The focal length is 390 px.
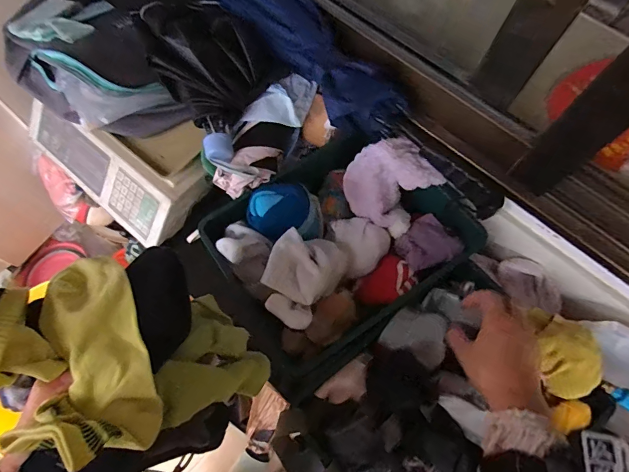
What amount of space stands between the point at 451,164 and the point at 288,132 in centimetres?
22.1

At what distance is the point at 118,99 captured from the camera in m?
0.484

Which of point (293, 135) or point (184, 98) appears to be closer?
point (184, 98)

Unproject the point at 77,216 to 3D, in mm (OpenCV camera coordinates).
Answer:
(-683, -56, 1057)

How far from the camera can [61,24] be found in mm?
491

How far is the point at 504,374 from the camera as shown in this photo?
392 millimetres

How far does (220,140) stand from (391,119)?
0.731ft

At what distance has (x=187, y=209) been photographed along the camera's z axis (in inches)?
22.78

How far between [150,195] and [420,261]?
1.295ft

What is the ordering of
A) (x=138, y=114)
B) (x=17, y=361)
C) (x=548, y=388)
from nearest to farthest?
(x=17, y=361) < (x=548, y=388) < (x=138, y=114)

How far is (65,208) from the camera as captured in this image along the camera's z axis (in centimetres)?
99.1

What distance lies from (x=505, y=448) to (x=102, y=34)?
2.086ft

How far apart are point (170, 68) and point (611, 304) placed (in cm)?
61.6

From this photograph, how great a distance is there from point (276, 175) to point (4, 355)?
0.364 m

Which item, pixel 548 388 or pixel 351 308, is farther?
pixel 351 308

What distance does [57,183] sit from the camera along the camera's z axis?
98.5cm

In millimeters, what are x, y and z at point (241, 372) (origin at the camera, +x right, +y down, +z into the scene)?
(-72, 132, 369)

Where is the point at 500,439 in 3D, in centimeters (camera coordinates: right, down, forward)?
(15.2, 16.8, 33.7)

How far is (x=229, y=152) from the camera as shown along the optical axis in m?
0.516

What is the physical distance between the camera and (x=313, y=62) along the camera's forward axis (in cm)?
53.9

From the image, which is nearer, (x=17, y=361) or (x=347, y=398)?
(x=17, y=361)

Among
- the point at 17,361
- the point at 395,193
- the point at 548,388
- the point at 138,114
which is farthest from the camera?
the point at 395,193

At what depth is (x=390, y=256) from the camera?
570mm
